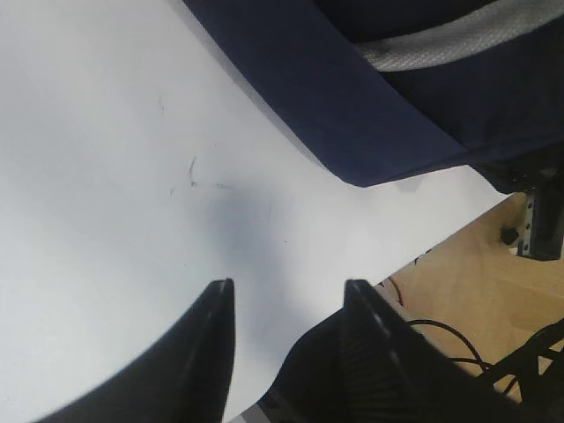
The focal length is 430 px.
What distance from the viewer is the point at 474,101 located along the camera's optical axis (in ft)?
0.631

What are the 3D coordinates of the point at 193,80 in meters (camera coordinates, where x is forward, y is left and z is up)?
(0.299, 0.061, 0.080)

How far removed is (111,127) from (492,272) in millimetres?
1394

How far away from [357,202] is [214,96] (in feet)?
0.458

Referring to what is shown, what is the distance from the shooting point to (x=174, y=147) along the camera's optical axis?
29.7 centimetres

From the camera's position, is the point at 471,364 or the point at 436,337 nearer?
the point at 471,364

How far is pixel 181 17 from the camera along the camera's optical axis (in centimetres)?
29.4

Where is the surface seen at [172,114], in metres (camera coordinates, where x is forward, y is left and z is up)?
(0.295, 0.075, 0.056)

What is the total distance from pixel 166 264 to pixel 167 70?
0.434 ft

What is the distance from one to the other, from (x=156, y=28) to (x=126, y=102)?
53 mm

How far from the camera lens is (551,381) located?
52.5cm

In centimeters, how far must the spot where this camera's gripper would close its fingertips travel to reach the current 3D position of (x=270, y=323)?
22.2

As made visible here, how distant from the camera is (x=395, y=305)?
94.9cm

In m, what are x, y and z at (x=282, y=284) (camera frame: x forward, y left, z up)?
(0.333, 0.000, -0.067)

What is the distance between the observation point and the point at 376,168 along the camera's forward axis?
0.264 metres

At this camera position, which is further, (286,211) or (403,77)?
(286,211)

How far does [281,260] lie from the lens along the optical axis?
331 mm

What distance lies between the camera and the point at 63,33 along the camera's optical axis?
0.889 feet

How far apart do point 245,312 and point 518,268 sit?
138.0 centimetres

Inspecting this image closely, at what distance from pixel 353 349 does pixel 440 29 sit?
14.6 centimetres

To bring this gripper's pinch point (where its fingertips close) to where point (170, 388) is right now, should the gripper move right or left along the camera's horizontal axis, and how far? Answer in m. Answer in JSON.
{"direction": "left", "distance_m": 0.020}

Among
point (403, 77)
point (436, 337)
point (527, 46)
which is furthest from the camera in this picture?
point (436, 337)

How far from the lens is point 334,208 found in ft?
1.127

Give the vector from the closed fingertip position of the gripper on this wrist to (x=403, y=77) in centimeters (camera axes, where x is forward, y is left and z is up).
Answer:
(8.7, -5.6, 8.9)

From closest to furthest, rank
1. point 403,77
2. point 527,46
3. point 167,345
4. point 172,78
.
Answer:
1. point 167,345
2. point 527,46
3. point 403,77
4. point 172,78

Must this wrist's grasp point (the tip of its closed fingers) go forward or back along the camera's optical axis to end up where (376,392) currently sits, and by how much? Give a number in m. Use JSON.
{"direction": "back", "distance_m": 0.033}

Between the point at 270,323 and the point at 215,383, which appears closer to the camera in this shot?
the point at 215,383
